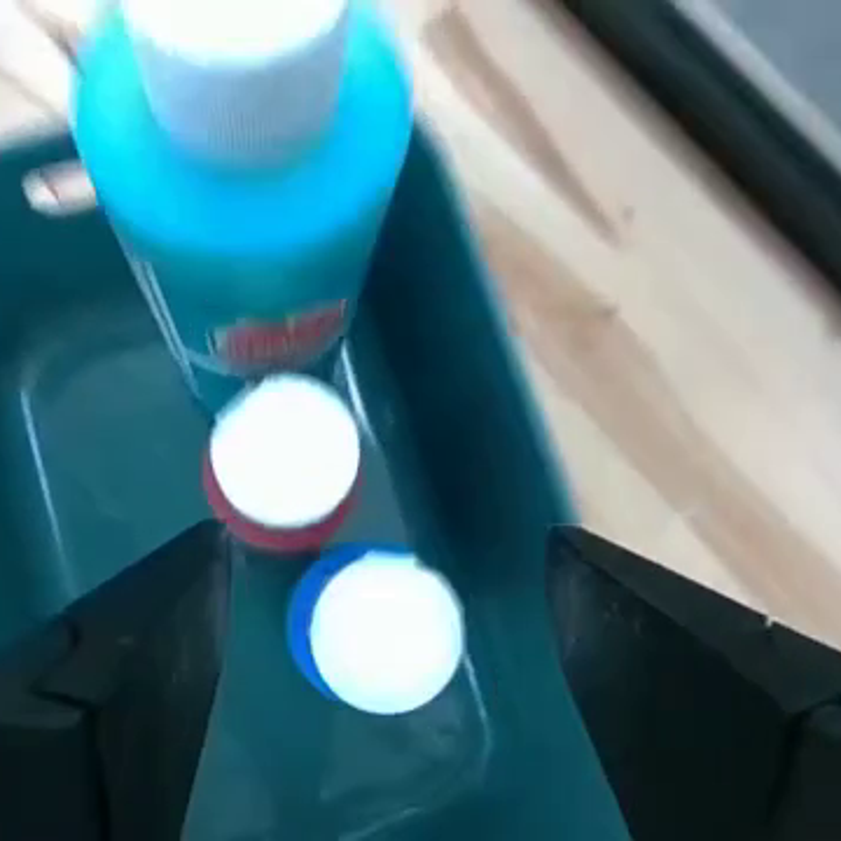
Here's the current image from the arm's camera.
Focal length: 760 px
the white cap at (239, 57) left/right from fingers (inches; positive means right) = -0.8
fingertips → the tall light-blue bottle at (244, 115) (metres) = 0.062
